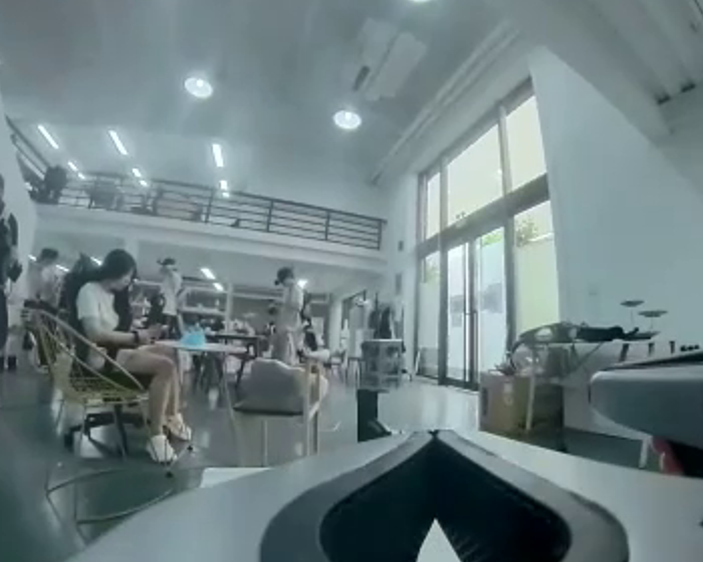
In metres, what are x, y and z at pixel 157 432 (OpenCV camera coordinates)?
(-1.231, 0.900, 1.689)

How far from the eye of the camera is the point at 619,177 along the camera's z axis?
1.940 m

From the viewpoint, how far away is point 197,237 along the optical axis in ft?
18.933

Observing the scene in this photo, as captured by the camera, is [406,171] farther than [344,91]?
Yes

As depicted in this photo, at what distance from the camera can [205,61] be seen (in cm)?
508.4

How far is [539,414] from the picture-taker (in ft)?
6.860

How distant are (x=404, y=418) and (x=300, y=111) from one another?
6.178m

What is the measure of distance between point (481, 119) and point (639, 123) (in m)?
3.388

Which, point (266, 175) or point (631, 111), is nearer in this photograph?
point (631, 111)

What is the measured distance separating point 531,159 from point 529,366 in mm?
2805

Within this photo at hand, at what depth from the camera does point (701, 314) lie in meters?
1.225

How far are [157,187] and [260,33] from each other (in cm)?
354.8

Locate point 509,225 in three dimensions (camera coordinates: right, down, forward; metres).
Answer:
(2.063, -0.763, 3.633)

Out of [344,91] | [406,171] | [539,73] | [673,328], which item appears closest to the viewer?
[673,328]

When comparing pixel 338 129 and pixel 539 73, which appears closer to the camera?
pixel 539 73

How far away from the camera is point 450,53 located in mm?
3950

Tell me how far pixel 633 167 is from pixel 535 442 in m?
2.469

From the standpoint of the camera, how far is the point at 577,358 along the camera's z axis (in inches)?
81.47

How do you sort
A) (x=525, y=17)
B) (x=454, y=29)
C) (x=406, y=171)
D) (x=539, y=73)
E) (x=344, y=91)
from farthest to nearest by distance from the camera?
(x=406, y=171) → (x=344, y=91) → (x=454, y=29) → (x=539, y=73) → (x=525, y=17)

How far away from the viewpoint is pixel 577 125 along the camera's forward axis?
237.7 cm

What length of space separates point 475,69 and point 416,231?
3.206 metres

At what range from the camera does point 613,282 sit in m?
1.961

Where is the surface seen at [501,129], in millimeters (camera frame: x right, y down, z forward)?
(2135, -2327, 3906)
